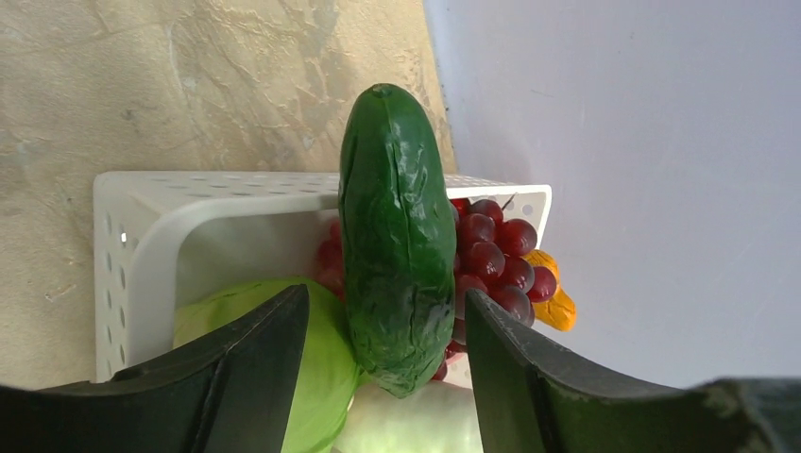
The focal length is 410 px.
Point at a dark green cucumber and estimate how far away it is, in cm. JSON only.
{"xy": [399, 231], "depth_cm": 11.9}
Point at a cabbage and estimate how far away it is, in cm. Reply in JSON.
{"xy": [329, 373], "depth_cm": 16.5}
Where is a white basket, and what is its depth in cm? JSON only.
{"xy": [251, 226], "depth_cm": 20.8}
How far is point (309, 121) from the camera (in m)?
0.23
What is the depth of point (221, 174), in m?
0.18
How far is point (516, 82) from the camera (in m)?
0.29
